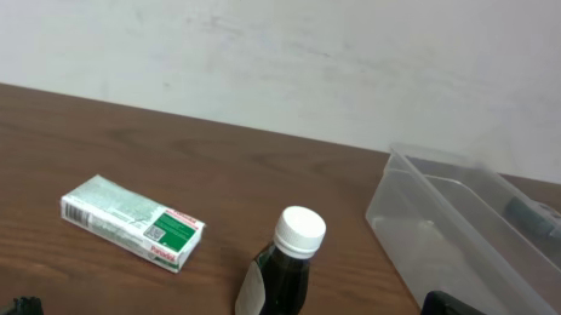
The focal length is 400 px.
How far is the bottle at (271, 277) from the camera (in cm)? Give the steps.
Actual size ≈ 4.2 cm
Edges: (249, 269), (305, 291)
Size in pixels = √((305 - 249)² + (291 - 269)²) = 60 px
Distance from the camera = focal length × actual size / size in pixels = 400 × 4.2 / 60 = 28.0 cm
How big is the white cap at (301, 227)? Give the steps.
Actual size ≈ 3.4 cm
Edges: (288, 255), (311, 209)
Size in pixels = √((311 - 288)² + (255 - 209)²) = 51 px
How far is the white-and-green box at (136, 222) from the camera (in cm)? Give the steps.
Actual size ≈ 12.3 cm
Edges: (70, 191), (192, 249)
Size in pixels = √((192 - 70)² + (249 - 191)²) = 135 px
Distance from the camera = focal length × actual size / size in pixels = 400 × 12.3 / 135 = 36.4 cm
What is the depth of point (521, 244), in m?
0.388
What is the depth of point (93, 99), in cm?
59.0
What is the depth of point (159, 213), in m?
0.353
